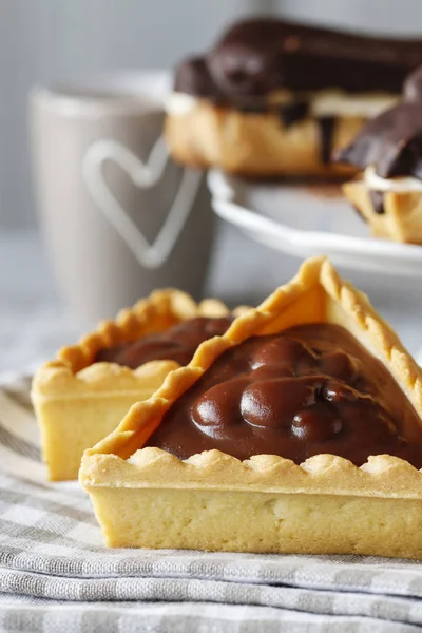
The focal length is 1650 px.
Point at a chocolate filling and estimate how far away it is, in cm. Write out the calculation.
Location: (167, 343)
Edges: (96, 362), (232, 320)
Apparent size = sqrt((232 - 96)^2 + (362 - 320)^2) = 142 px
Actual size ≈ 4.5 cm
Depth = focal length * actual size / apparent size = 1650 * 4.5 / 142 = 52.3 cm
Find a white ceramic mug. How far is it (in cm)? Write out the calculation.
Location: (117, 195)
Edges: (88, 83), (142, 294)
Apparent size = sqrt((142 - 88)^2 + (294 - 83)^2) = 218 px
Actual size ≈ 9.9 cm
Depth = focal length * actual size / apparent size = 1650 * 9.9 / 218 = 74.9 cm
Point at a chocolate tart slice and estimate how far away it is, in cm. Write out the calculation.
Location: (116, 372)
Edges: (42, 438), (213, 299)
Apparent size = sqrt((213 - 42)^2 + (438 - 299)^2) = 220 px
Actual size ≈ 6.9 cm
Depth = focal length * actual size / apparent size = 1650 * 6.9 / 220 = 51.8 cm
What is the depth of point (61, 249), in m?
0.760
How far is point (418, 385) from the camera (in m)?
0.469
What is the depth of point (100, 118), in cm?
73.2
